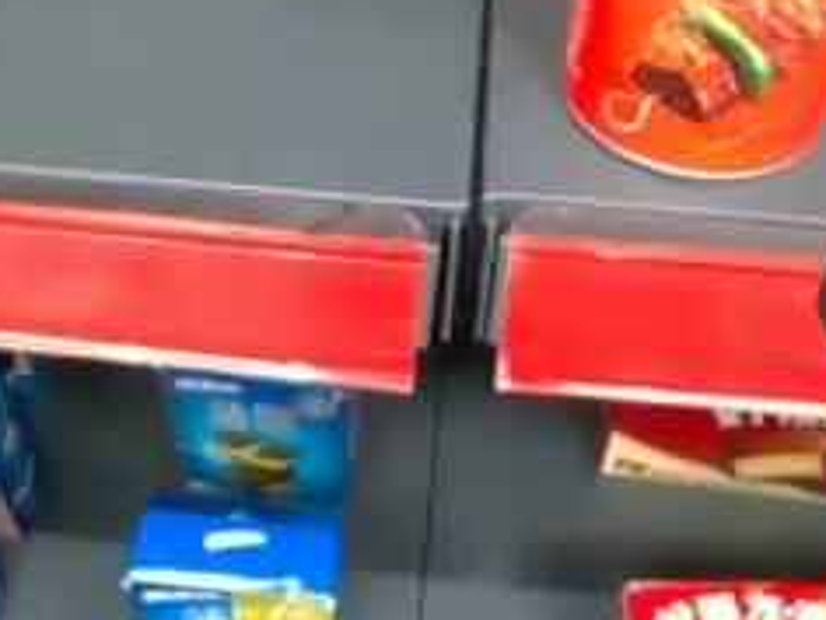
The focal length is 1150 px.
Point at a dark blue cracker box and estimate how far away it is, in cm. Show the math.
Pixel: (232, 565)
Edges: (123, 587), (336, 603)
Apparent size = √((336 - 123)² + (603 - 587)²) = 214 px
Actual size ≈ 9.3 cm
Depth = focal length × actual size / apparent size = 1150 × 9.3 / 214 = 50.0 cm
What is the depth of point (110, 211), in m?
0.28
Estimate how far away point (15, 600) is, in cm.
59.3
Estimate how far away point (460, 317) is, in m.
0.28
